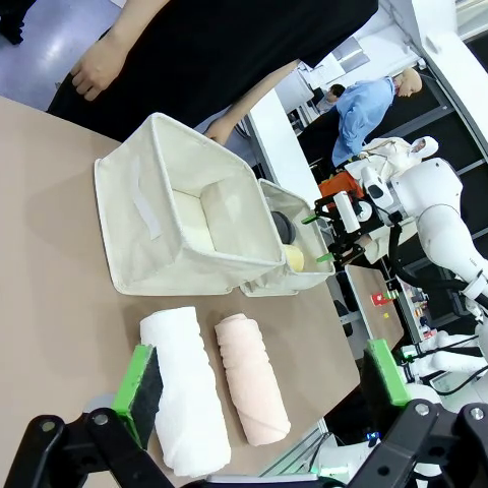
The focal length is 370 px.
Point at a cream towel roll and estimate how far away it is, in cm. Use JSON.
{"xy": [255, 395], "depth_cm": 53.8}
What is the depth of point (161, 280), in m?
0.477
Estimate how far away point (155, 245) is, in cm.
44.6
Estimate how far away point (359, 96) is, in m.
2.084
